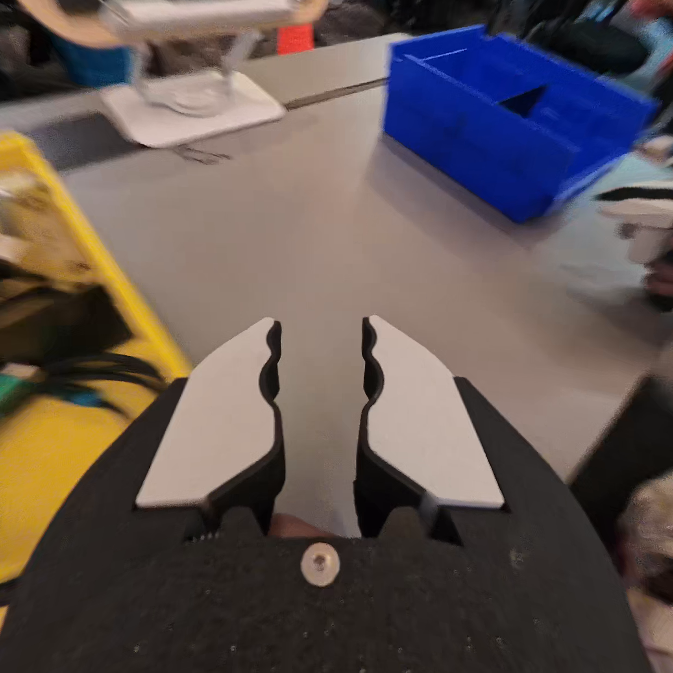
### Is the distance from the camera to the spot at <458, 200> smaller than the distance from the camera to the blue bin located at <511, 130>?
no

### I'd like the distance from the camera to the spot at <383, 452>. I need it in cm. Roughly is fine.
about 7 centimetres

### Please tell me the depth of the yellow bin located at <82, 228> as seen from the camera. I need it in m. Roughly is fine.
about 0.20 metres

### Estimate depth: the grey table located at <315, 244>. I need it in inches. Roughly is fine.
about 14 inches

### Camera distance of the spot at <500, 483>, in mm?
about 65 millimetres

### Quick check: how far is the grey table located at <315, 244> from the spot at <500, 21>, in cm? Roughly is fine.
about 424 centimetres

